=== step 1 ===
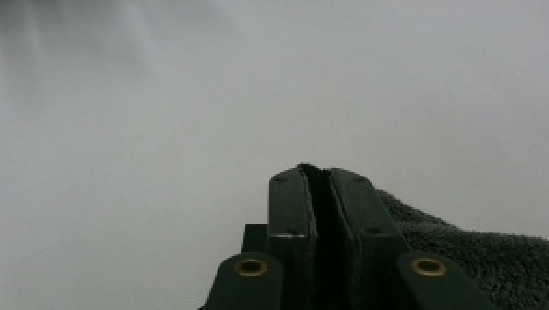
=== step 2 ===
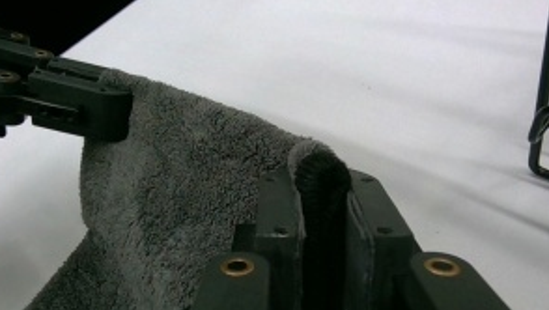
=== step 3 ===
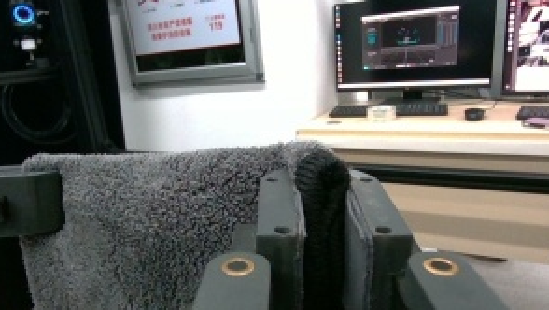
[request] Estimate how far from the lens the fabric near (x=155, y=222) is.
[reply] ~5 inches
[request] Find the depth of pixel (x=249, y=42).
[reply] ~56 inches
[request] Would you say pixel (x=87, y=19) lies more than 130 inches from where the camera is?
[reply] No
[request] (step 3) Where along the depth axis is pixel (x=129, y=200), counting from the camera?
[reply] ~6 inches
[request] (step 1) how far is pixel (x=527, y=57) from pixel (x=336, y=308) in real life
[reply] ~8 inches
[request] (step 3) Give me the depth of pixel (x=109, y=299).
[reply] ~6 inches
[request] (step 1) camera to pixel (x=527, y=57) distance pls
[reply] ~9 inches
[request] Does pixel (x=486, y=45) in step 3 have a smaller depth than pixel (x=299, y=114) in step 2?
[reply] No
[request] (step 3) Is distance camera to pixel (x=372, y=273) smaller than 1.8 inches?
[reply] No
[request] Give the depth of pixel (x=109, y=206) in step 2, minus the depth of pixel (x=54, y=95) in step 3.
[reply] -53 inches
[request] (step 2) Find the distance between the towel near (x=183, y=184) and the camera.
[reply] ~6 inches
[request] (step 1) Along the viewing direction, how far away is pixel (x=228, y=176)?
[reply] ~7 inches
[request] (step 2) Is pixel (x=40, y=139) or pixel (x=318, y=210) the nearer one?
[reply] Pixel (x=318, y=210)
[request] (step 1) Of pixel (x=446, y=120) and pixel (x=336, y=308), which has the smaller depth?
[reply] Pixel (x=336, y=308)
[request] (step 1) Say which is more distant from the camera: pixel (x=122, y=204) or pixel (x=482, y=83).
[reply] Pixel (x=482, y=83)
